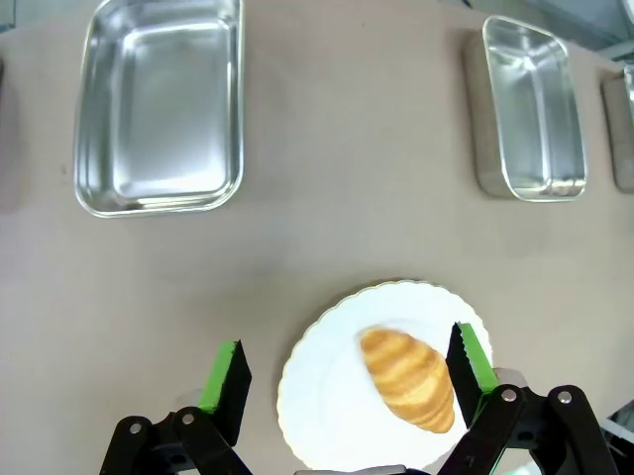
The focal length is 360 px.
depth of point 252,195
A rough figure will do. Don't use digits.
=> Twelve inches.
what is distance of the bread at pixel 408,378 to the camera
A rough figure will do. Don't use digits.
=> Eleven inches.
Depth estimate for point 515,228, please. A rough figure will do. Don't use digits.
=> Fourteen inches.
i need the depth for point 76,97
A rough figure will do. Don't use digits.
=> Ten inches.
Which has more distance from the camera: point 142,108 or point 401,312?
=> Point 401,312.
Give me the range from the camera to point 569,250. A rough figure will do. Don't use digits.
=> Fifteen inches.
